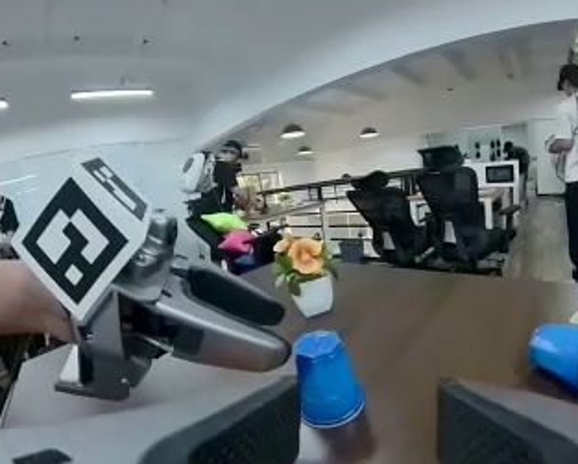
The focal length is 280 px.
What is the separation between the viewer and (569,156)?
3.988 ft

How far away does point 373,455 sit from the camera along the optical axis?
0.191 m

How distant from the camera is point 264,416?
7.4 centimetres

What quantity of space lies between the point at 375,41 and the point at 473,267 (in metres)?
2.377

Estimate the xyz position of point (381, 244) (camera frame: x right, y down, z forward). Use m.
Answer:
(0.714, 0.099, 2.087)

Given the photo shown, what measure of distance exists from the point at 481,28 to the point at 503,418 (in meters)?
2.807

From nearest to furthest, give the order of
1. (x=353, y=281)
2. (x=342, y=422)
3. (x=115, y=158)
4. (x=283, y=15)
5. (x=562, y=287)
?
1. (x=342, y=422)
2. (x=562, y=287)
3. (x=353, y=281)
4. (x=283, y=15)
5. (x=115, y=158)

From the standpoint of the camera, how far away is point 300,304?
1.583 ft

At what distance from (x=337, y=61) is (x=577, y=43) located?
3.461 metres

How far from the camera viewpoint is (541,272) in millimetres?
1701

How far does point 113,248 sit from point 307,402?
8.51 inches

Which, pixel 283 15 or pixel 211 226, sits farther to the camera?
pixel 283 15

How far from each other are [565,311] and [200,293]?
1.578ft

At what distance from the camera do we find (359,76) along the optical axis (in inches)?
110.86

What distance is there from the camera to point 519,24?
141.5 centimetres

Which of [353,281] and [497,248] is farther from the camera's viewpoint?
[497,248]

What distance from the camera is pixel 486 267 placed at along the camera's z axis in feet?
5.939

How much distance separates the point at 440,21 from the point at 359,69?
95.7cm

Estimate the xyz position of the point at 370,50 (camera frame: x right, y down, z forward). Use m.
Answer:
(0.733, -1.872, 2.499)

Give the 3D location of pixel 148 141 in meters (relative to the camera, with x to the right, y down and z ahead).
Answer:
(-2.517, -1.569, 4.848)

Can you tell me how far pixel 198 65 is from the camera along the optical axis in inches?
180.73

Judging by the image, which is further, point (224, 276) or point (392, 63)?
point (392, 63)

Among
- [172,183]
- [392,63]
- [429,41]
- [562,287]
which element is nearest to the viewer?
[562,287]
